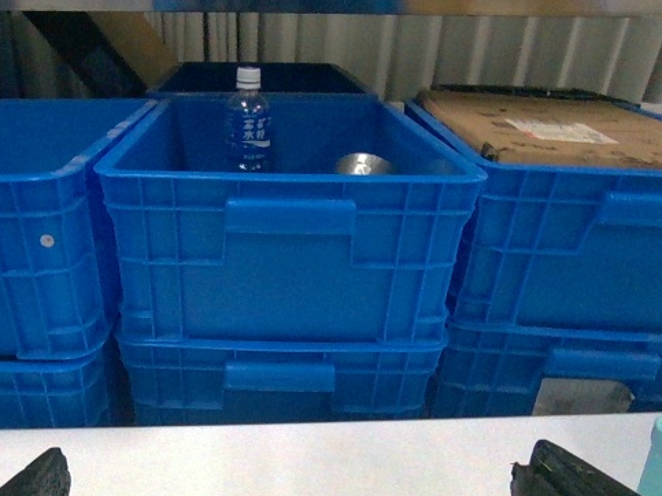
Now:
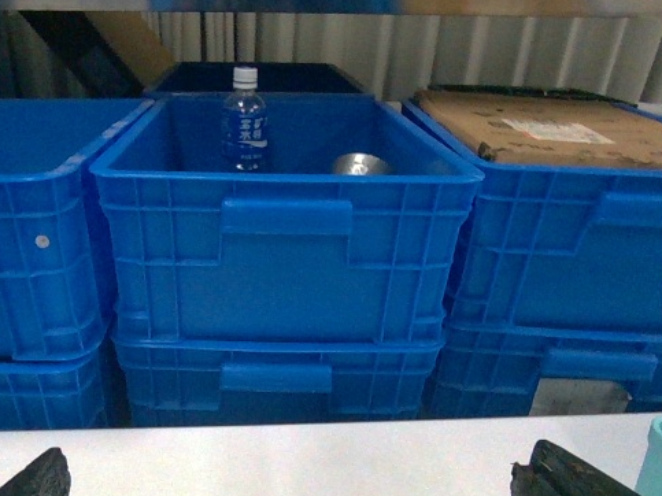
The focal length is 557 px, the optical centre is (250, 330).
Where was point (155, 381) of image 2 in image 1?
[159, 380]
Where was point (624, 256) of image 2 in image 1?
[627, 256]
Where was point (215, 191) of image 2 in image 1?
[219, 190]
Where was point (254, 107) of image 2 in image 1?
[257, 107]
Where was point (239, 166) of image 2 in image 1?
[242, 166]
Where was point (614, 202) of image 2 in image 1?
[618, 202]
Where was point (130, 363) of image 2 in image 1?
[134, 362]
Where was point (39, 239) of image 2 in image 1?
[43, 238]
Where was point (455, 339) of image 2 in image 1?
[458, 338]
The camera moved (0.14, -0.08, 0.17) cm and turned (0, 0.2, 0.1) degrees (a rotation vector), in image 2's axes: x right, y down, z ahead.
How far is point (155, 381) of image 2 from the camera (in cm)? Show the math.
Same point in image 1: (159, 380)
Lens distortion: small
Corrected for the turn = (159, 380) rotated by (0, -0.2, -0.1) degrees = (157, 380)
Shift in x = 157 - 155 = 2 px, too small to triangulate
Estimated depth ~ 53.4 cm
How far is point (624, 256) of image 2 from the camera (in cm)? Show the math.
Same point in image 1: (627, 256)
Lens distortion: small
Corrected for the turn = (627, 256) rotated by (0, -0.2, -0.1) degrees = (624, 256)
Shift in x = 624 - 624 = 0 px, too small to triangulate
Estimated depth ~ 50.0 cm
